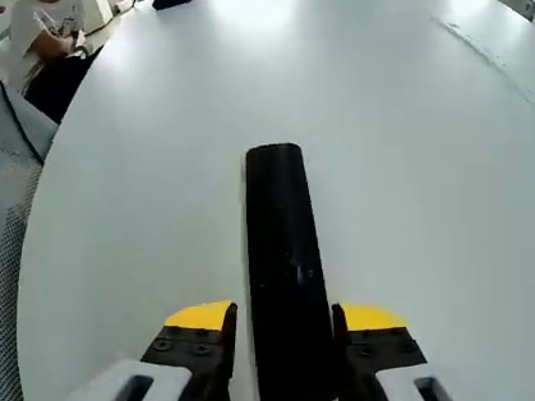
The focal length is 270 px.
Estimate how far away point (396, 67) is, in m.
0.252
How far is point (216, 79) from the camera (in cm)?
25.5
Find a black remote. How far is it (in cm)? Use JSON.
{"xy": [285, 277], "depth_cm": 11.4}
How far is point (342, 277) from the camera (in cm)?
13.8
